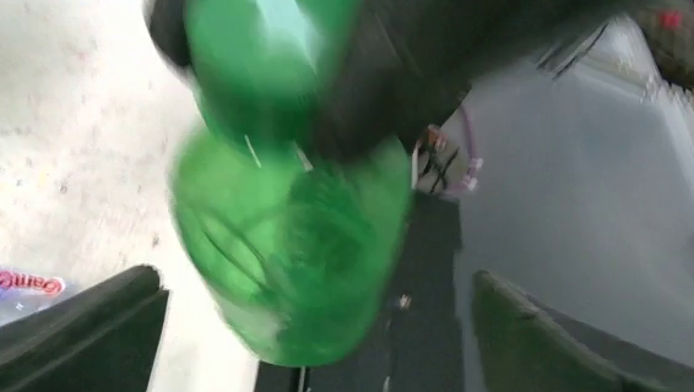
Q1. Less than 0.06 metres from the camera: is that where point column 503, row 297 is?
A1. nope

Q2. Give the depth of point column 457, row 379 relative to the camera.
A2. 0.430 metres

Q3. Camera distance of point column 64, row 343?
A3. 0.094 metres

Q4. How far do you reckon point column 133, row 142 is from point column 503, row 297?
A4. 0.402 metres

